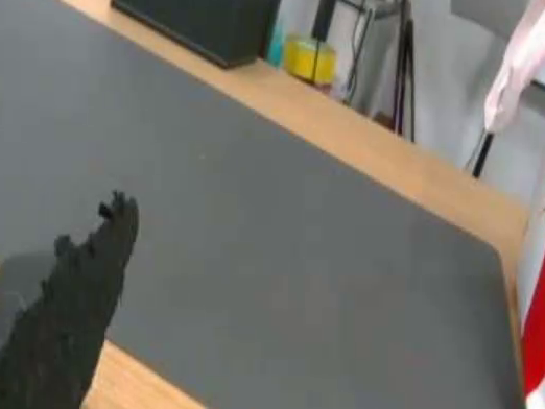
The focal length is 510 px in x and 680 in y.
- depth to the spot at 320,143: 25.3 inches
- the spot at 342,267 distance from viewpoint: 17.4 inches
- the spot at 322,264 distance from the spot at 342,267: 0.8 inches
- camera range gap the spot at 189,34 over the spot at 279,357: 17.6 inches
- the spot at 31,100 camera depth: 18.6 inches
